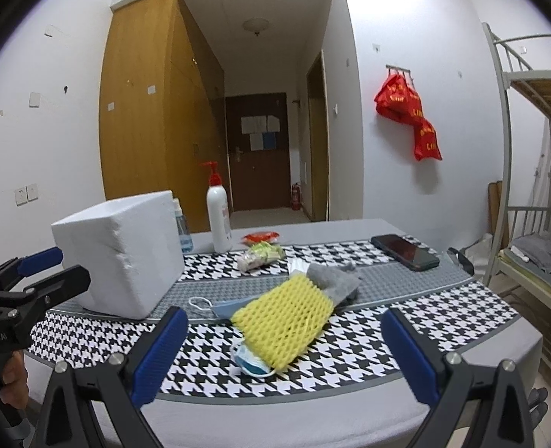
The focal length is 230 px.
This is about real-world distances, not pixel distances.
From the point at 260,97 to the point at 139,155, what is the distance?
2.863 meters

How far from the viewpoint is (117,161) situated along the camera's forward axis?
1371 millimetres

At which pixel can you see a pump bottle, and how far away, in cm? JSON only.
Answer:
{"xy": [218, 211], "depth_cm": 48.2}

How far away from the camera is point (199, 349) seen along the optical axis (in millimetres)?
237

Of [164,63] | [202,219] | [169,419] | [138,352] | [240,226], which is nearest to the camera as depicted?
[138,352]

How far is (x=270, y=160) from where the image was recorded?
3916 millimetres

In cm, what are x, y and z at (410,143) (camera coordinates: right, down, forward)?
(90.5, -56.5, 131.8)

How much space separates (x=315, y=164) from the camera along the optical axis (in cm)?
287.3

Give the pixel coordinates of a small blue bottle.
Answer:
(183, 230)

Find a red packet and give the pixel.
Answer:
(263, 237)

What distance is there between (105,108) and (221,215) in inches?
64.46

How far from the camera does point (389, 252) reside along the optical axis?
1.441 ft

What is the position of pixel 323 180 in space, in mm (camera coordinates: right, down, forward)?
(605, -561, 2908)

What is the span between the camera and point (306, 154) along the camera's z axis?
3.129 m

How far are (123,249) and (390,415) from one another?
0.353 metres

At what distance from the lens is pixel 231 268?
0.439 metres

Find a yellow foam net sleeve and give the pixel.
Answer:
(284, 327)

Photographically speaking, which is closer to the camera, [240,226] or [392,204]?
[392,204]

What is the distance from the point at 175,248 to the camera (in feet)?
1.333

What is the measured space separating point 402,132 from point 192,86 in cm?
184.3

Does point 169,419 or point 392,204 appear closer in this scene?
point 169,419

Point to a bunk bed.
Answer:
(505, 129)

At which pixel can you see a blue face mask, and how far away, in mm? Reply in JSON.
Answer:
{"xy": [223, 309], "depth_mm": 292}
